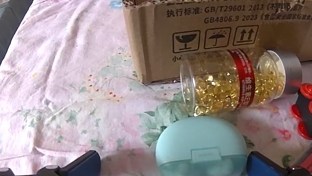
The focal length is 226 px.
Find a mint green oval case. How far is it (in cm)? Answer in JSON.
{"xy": [200, 154], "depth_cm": 12.8}
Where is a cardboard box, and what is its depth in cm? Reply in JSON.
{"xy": [224, 29], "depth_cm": 15.5}
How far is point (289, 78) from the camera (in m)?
0.153
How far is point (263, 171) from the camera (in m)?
0.112
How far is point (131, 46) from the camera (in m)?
0.156
